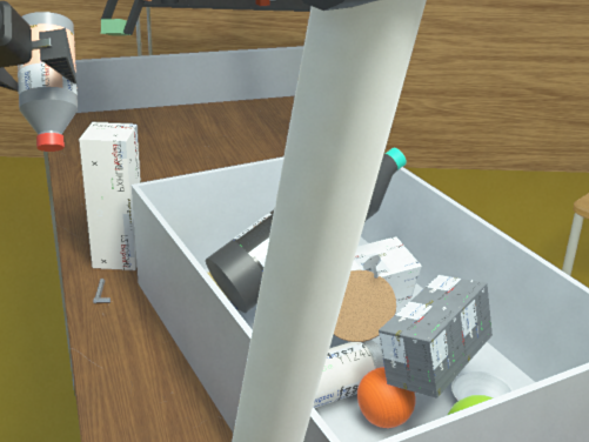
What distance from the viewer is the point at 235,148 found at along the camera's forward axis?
5.569ft

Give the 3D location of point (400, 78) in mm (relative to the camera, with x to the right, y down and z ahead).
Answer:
(53, -72, 393)

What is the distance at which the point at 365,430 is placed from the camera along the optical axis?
3.086 ft

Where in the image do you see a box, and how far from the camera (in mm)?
[111, 193], 1184 mm

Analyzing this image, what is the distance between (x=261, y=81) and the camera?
1.970 m

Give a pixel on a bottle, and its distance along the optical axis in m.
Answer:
(47, 87), 0.879 m

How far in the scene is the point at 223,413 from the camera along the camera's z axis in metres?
0.952

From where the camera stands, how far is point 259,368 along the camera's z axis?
529 millimetres

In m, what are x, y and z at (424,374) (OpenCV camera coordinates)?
(0.144, 0.169, 0.866)

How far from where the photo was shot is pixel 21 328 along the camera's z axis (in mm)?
2510

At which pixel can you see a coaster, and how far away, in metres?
[365,307], 1.010 metres

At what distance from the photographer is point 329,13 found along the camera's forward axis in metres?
0.367

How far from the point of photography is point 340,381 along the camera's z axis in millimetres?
950
